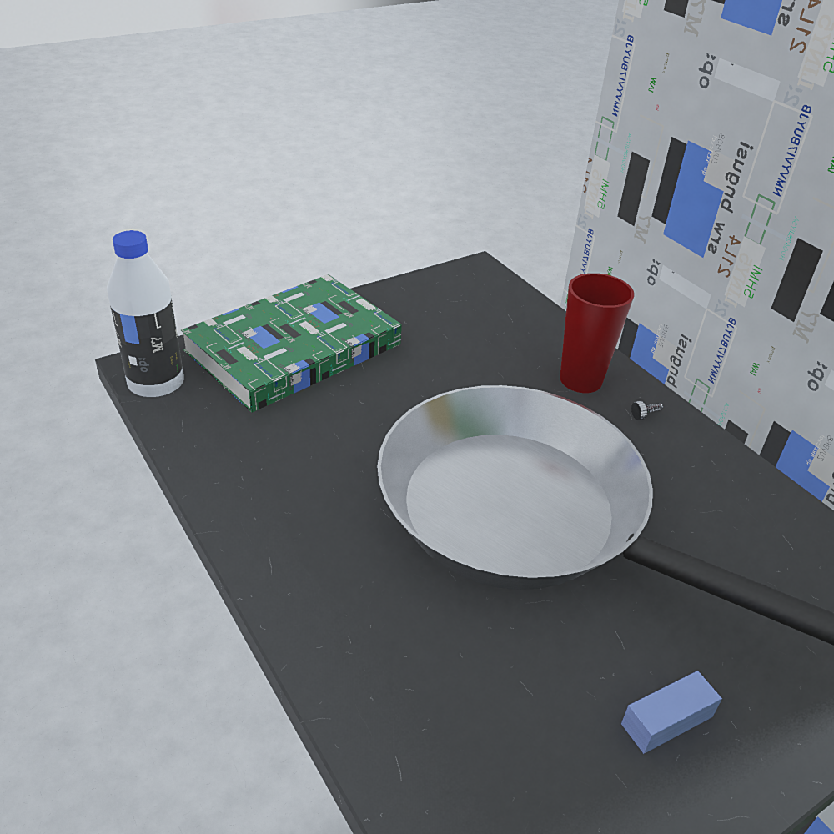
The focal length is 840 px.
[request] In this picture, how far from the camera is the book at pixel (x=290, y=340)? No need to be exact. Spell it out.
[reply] ninety centimetres
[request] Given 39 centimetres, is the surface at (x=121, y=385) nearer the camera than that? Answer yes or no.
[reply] no
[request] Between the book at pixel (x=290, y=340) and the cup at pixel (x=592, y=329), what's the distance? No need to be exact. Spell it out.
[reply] thirty-two centimetres
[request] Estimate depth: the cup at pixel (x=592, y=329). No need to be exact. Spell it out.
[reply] eighty-four centimetres
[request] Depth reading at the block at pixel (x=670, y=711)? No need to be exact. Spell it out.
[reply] fifty-eight centimetres
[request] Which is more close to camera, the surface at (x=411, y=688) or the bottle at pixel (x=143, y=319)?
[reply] the surface at (x=411, y=688)
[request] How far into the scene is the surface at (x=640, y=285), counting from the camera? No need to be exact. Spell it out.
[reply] one hundred fourteen centimetres
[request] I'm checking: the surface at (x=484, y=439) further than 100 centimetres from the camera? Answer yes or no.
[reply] no
